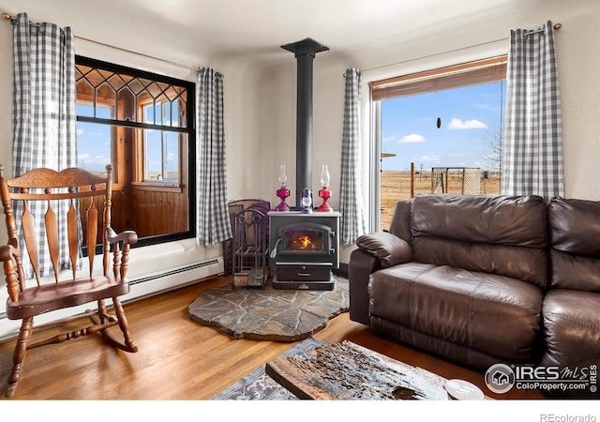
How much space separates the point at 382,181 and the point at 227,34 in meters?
2.20

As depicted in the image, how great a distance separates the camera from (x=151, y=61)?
3.29 meters

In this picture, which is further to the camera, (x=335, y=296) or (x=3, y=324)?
(x=335, y=296)

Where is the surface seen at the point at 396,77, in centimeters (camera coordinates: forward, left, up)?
(362, -99, 138)

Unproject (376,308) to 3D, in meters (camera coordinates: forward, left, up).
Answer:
(2.40, -0.52, -0.67)

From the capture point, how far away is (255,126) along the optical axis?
14.3 feet

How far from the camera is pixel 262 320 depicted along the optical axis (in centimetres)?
268

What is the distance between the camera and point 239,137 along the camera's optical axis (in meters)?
4.19

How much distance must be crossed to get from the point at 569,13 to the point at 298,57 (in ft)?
7.51

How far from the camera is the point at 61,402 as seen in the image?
1.62 meters

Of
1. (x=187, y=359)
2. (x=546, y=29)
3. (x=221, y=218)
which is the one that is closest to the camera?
(x=187, y=359)

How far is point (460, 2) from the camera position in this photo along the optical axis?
274cm

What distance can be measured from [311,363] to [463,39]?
10.1 feet

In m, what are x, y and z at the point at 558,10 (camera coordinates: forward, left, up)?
(2.65, -1.95, 1.51)

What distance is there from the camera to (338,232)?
11.6 ft

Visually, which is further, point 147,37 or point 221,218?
point 221,218

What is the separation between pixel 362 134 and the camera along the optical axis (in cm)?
388

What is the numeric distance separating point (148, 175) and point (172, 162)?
66cm

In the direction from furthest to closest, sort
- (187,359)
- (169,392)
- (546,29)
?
(546,29)
(187,359)
(169,392)

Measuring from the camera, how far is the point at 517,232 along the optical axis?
2414 millimetres

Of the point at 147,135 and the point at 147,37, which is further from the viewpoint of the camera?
the point at 147,135

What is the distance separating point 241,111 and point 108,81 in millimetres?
1465

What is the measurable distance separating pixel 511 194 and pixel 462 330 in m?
1.39
